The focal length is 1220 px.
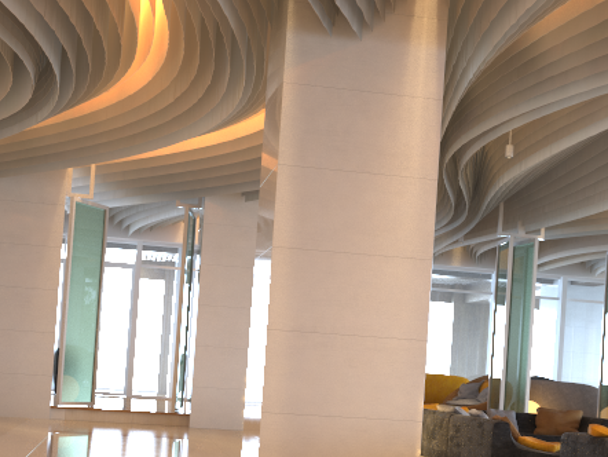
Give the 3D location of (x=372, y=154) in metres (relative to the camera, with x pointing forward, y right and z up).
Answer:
(9.44, 0.53, 0.56)

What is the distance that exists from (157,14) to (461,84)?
147 inches

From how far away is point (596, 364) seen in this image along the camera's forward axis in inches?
1083

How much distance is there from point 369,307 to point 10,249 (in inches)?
416

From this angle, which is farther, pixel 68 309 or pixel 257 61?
pixel 68 309

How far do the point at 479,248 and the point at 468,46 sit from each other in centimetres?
1424

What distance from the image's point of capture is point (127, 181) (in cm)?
1960

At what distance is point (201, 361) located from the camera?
18.6 m

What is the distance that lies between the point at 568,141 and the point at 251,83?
11.4 ft

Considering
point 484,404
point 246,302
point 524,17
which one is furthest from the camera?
point 484,404

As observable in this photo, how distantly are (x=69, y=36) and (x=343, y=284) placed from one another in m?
3.55

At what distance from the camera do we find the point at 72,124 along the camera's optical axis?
15836 millimetres

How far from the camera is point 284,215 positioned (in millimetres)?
9287

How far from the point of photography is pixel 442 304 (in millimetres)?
27130

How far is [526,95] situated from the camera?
1131 cm

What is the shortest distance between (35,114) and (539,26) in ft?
19.9

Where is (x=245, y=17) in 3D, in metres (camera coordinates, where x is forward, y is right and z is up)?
(9.60, -0.44, 1.61)

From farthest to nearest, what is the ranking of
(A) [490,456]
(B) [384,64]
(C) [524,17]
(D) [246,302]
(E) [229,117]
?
(D) [246,302] → (E) [229,117] → (A) [490,456] → (B) [384,64] → (C) [524,17]

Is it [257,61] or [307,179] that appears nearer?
[307,179]

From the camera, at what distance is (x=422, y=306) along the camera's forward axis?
9374 mm

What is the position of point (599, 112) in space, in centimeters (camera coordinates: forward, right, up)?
(1194, 289, 113)

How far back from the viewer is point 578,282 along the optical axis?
2764 cm

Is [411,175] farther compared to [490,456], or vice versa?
[490,456]
